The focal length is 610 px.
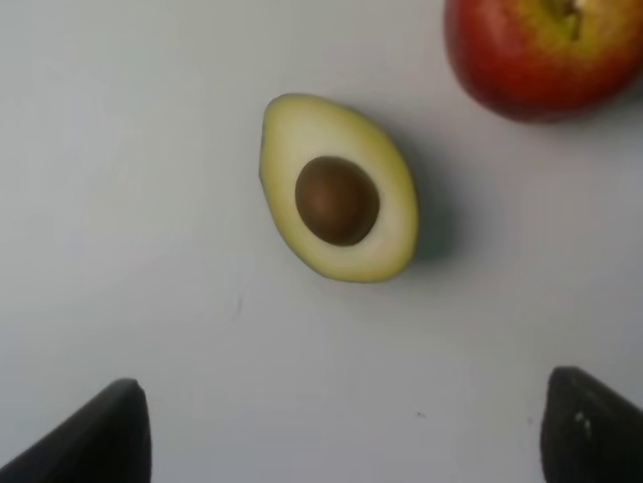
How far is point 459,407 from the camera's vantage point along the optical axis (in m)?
0.296

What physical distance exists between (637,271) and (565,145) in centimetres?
6.6

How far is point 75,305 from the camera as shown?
31.0 centimetres

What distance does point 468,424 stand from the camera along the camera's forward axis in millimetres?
296

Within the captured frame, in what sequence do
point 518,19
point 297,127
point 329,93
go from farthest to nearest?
1. point 329,93
2. point 297,127
3. point 518,19

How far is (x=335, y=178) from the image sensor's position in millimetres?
250

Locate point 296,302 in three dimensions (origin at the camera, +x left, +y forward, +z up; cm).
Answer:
(1.1, 29.8, -3.1)

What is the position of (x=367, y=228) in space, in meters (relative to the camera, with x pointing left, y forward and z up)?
(-0.019, 0.251, 0.004)

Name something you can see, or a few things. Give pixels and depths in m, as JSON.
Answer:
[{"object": "apple", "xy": [549, 50], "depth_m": 0.217}]

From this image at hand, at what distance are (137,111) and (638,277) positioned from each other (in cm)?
24.8

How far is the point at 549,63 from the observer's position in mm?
218

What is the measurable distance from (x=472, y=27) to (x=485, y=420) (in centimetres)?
17.9

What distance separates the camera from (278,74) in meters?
0.294

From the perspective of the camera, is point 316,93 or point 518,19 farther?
point 316,93

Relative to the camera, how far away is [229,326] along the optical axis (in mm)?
303

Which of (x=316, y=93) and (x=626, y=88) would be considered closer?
(x=626, y=88)

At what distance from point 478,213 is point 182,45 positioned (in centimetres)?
16.3

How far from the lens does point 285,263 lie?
29.7 cm
